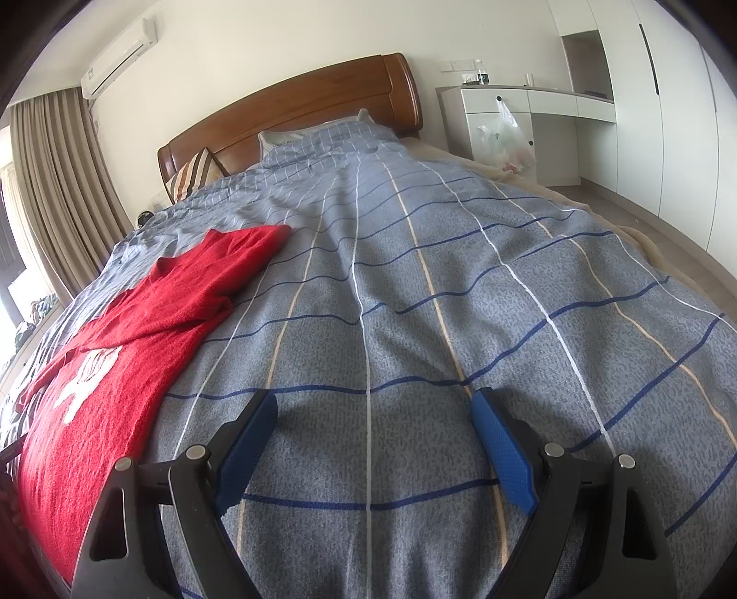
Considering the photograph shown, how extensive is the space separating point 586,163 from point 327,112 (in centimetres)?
191.1

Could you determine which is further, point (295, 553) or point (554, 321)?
point (554, 321)

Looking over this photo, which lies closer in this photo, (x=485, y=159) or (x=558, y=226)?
(x=558, y=226)

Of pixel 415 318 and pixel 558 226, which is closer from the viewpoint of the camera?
pixel 415 318

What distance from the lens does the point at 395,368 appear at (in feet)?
0.383

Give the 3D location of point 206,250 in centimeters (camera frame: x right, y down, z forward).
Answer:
(-22.2, -8.8, 32.5)

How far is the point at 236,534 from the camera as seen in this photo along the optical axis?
0.070 metres

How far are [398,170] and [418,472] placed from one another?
0.338m

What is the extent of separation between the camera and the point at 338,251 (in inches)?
9.18

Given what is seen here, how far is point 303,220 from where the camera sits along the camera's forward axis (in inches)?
12.09

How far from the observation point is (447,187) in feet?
0.794

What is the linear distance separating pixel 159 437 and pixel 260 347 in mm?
81

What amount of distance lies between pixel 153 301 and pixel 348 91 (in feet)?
5.424

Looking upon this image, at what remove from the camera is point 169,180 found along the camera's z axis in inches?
57.44

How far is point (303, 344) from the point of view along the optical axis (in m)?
0.141

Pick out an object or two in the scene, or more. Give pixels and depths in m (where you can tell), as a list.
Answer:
- sweater (120,369)
- hanging plastic bag (507,138): 1.120 m
- white desk (530,115): 1.056 m

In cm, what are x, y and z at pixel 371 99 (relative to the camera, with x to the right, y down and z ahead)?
(0.0, -127.2, 130.1)

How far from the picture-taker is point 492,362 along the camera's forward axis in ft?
0.336
